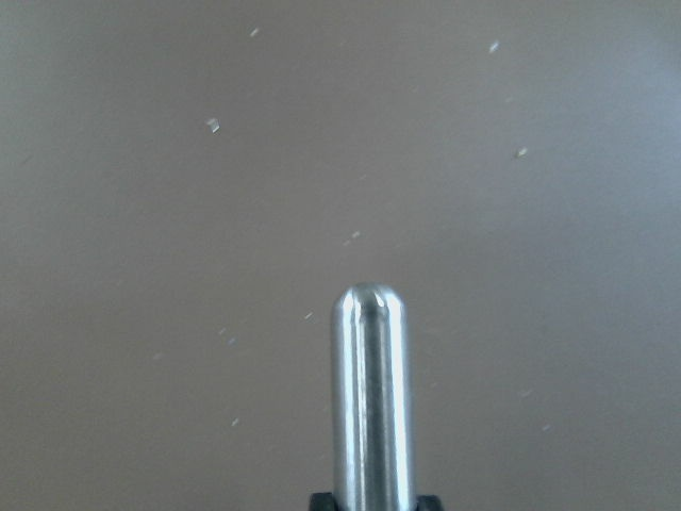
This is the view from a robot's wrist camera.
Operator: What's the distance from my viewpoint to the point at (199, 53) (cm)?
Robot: 28.5 centimetres
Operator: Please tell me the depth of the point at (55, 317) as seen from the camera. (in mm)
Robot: 237 millimetres
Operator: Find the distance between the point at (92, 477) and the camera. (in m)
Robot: 0.220 metres
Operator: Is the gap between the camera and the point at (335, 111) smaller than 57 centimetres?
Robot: yes
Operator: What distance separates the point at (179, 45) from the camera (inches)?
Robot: 11.2 inches
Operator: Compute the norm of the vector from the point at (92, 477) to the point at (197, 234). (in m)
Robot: 0.121 metres
